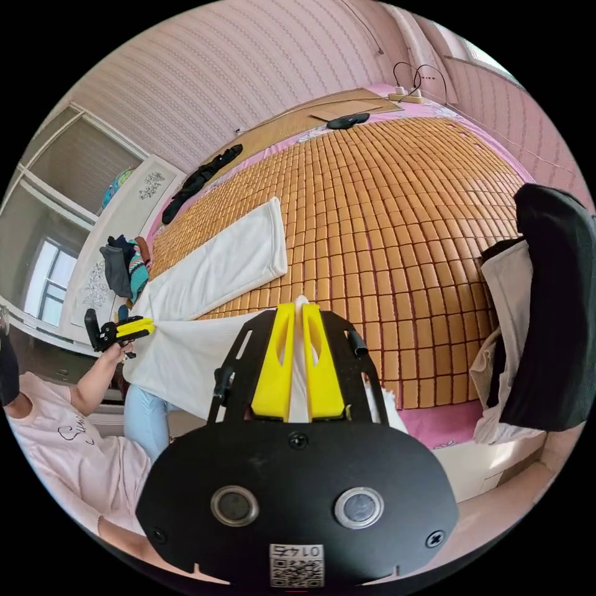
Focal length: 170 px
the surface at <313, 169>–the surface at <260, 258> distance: 28 centimetres
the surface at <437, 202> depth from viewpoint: 21 centimetres
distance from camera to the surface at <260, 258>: 33 centimetres
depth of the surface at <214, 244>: 43 centimetres
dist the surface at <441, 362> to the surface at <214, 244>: 54 centimetres
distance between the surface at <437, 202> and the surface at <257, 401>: 36 centimetres
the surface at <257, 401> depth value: 6 centimetres
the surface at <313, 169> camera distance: 37 centimetres
